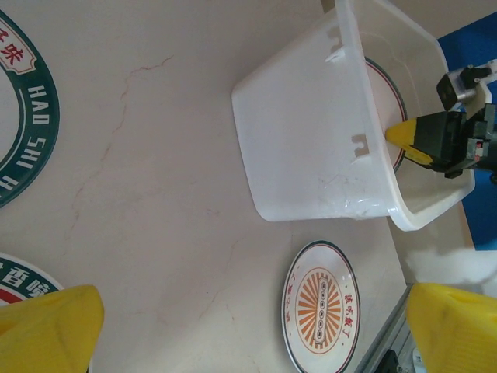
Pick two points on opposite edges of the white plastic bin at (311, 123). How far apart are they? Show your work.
Actual size ≈ 18.1 cm
Edges: (322, 20), (370, 217)
Size in pixels = sqrt((370 - 322)^2 + (217 - 20)^2) = 203 px
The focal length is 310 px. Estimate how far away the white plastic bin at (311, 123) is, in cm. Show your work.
Distance = focal length * actual size / size in pixels = 310 * 18.1 / 203 = 27.6 cm
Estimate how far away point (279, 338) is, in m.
0.365
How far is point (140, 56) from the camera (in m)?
0.307
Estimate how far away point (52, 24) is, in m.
0.255
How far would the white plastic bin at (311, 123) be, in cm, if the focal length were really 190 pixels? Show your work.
Distance = focal length * actual size / size in pixels = 190 * 18.1 / 203 = 16.9 cm
